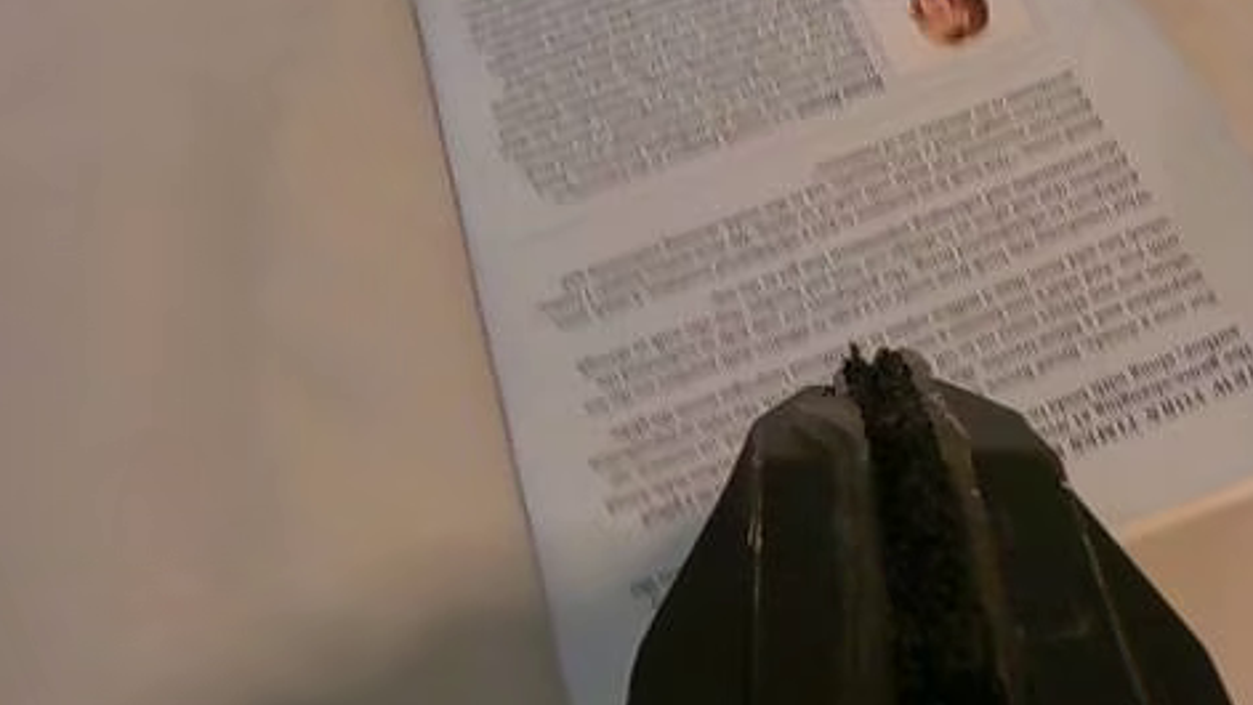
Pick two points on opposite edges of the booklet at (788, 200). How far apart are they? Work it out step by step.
Real size ≈ 14.7 cm
Edges: (483, 309), (1179, 61)
Size in the image = √((1179 − 483)² + (309 − 61)²) = 739 px
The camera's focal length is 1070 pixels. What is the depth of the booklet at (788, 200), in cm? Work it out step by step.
Distance = focal length × real size / size in the image = 1070 × 14.7 / 739 = 21.3 cm
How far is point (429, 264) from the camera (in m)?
0.215
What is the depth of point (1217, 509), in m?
0.179
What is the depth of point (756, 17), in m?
0.228
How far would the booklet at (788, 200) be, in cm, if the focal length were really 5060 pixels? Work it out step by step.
Distance = focal length × real size / size in the image = 5060 × 14.7 / 739 = 100.7 cm
